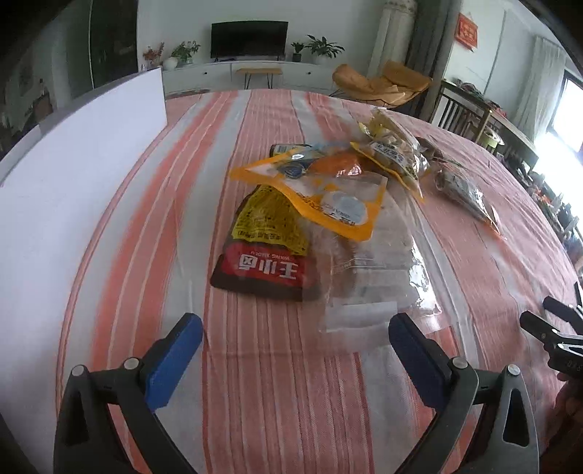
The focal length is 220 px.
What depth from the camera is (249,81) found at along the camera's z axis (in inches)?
81.74

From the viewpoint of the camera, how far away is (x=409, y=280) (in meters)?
0.13

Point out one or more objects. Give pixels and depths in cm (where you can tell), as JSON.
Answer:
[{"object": "orange-edged bag", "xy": [328, 190], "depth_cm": 14.9}, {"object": "white upright board", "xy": [80, 175]}, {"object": "dark clear bag", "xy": [463, 190]}, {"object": "striped tablecloth", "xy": [276, 382], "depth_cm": 10.5}]

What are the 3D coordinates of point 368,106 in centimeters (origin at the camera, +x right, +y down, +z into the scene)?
(17.9, -35.2, 44.7)

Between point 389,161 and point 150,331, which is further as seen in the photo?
point 389,161

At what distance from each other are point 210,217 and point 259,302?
0.08 metres

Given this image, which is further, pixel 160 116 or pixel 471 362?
pixel 160 116

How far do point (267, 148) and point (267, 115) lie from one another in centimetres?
12.5

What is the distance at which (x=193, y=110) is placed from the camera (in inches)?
12.95

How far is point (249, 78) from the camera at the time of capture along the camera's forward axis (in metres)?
2.05

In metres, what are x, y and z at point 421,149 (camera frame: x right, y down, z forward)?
(0.198, -0.158, 0.285)

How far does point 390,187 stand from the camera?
0.23 meters

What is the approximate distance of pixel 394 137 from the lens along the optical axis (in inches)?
9.31

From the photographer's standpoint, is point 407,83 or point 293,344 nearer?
point 293,344

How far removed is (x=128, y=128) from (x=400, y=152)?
0.31m

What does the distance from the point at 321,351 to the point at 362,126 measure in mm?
289

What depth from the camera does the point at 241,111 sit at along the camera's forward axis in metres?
0.33

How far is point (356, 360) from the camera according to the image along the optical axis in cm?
11.6
